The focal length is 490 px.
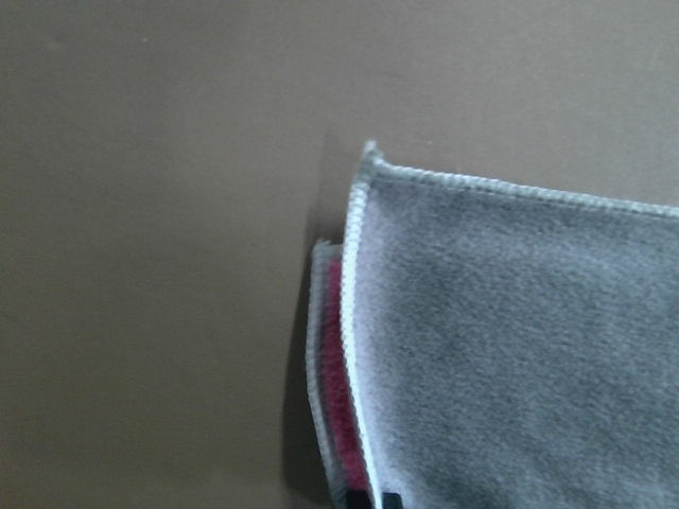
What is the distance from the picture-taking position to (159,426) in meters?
0.16

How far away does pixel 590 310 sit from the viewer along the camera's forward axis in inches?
7.30

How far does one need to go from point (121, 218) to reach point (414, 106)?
0.368ft

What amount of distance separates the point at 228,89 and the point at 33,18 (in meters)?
0.07

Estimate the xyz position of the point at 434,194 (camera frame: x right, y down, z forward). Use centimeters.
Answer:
(3.5, -2.3, 18.2)

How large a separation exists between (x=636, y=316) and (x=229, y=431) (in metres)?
0.15

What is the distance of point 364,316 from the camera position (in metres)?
0.18

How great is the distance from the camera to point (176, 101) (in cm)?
17.4

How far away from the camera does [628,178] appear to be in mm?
191

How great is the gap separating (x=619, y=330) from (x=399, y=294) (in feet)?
0.28

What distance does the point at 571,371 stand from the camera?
18.4cm

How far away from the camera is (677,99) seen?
0.20 m

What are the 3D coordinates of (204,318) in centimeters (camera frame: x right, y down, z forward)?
(-4.6, 2.1, 16.8)

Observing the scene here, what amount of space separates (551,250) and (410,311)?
2.27 inches

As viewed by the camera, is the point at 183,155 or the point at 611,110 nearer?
the point at 183,155

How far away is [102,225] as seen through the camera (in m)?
0.17

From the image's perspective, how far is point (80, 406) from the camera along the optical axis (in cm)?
16.1

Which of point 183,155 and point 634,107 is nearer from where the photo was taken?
point 183,155

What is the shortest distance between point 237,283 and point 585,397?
0.441 ft

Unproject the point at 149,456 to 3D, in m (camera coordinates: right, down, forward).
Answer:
(-0.063, 0.066, 0.162)
